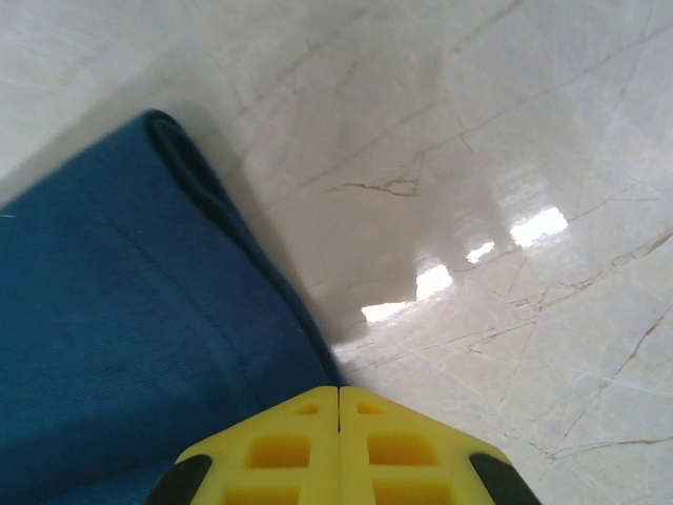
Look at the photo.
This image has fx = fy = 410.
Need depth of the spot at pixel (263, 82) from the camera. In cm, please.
about 8.9 centimeters
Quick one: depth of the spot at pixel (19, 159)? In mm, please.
about 100 millimeters
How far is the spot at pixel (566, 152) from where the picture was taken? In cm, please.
about 9.0 centimeters
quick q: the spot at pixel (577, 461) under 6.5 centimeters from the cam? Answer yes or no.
no
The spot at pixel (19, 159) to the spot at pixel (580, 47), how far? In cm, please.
about 12.9 centimeters
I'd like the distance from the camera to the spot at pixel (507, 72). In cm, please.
about 8.4 centimeters
